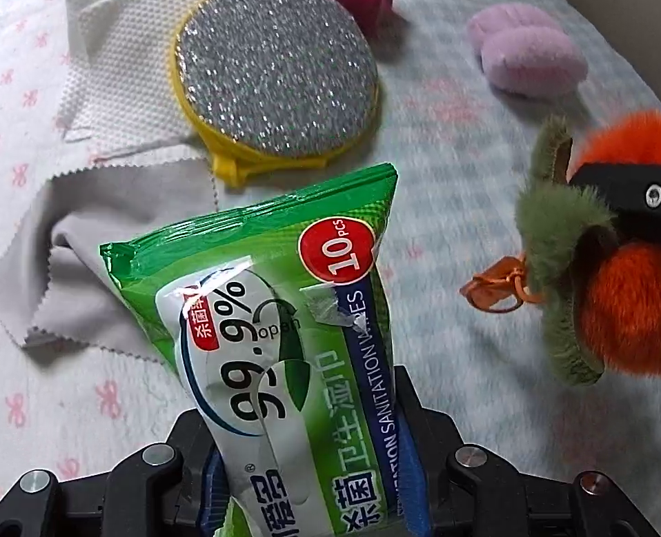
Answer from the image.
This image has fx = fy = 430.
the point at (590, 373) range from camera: 96 mm.
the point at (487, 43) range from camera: 221 mm.
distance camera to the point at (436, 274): 185 mm.
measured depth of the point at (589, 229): 91 mm.
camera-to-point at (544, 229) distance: 101 mm.
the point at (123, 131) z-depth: 192 mm.
